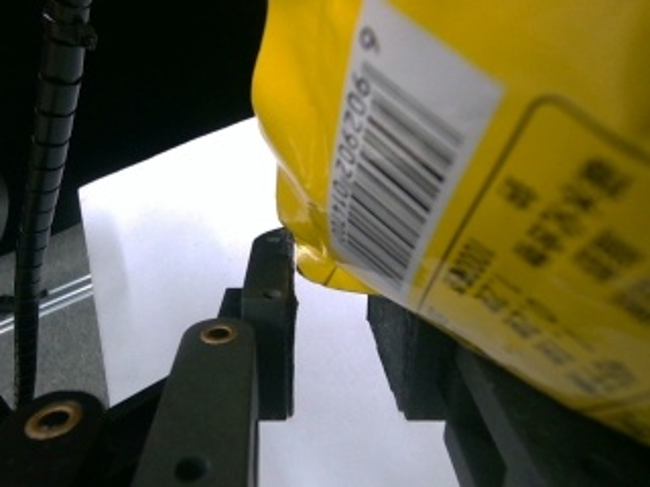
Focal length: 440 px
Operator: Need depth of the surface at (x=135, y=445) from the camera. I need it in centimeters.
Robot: 6.2 centimeters
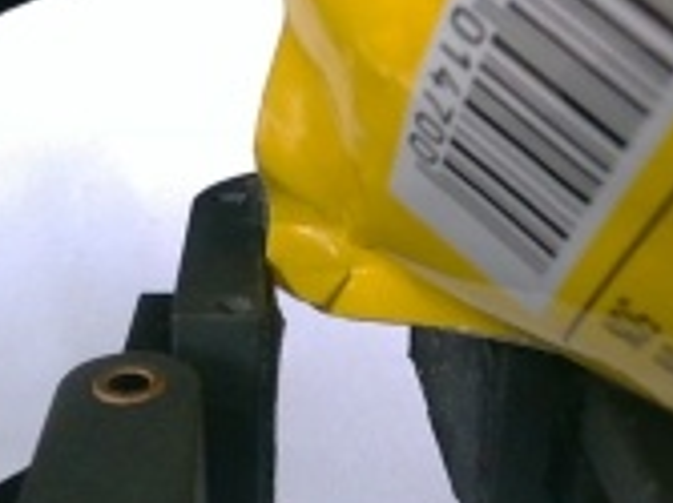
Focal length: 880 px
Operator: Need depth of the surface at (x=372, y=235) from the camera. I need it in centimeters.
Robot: 7.6 centimeters
